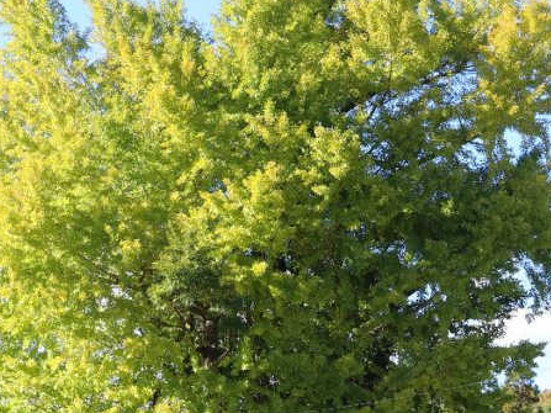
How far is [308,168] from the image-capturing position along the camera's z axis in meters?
23.6

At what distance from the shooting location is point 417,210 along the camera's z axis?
2469 cm

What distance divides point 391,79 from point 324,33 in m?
1.95

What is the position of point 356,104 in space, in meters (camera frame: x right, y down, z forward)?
(1.93, -2.44, 26.79)

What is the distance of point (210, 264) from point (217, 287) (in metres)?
0.89

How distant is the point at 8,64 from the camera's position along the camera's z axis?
91.5 ft

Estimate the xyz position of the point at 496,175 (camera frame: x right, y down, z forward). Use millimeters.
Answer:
(5076, -697, 26027)

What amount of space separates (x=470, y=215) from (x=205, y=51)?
7.02 metres

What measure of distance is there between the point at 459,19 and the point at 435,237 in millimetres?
5217

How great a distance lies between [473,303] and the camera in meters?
25.7

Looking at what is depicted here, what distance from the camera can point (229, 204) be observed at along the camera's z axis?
22.7 m

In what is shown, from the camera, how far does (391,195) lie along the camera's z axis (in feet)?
79.8

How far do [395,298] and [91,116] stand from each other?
26.5 feet

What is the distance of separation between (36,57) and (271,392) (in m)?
10.3

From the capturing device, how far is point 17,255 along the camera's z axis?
76.4ft

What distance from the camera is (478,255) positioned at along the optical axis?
24254 mm

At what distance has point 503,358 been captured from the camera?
24483 mm

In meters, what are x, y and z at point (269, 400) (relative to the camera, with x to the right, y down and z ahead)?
(-0.14, 4.36, 24.65)
